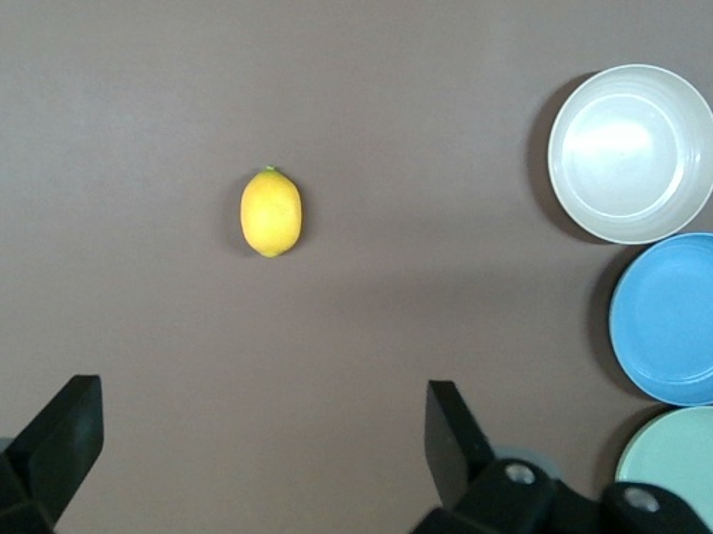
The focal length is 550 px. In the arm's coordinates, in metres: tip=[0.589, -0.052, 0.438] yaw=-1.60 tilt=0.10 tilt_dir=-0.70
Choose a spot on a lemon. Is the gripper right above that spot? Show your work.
Lemon: at (271, 203)
Where the gripper would land: (267, 255)
Error right in the picture ≈ 0.005 m
Error up in the picture ≈ 0.053 m
Picture right, in the arm's axes = (cos(yaw), sin(yaw)) = (cos(-1.60), sin(-1.60)) = (-0.029, -1.000)
Picture up, in the arm's axes = (-sin(yaw), cos(yaw)) = (1.000, -0.029)
Move = error right * picture right + error up * picture up = 0.005 * (-0.029, -1.000) + 0.053 * (1.000, -0.029) = (0.053, -0.007) m
Goal = tip + move = (0.589, -0.052) + (0.053, -0.007) = (0.642, -0.059) m
Length of the move = sqrt(0.053^2 + (-0.007)^2) = 0.053 m
Lined up (within 0.02 m)? 0.053 >= 0.02, so no
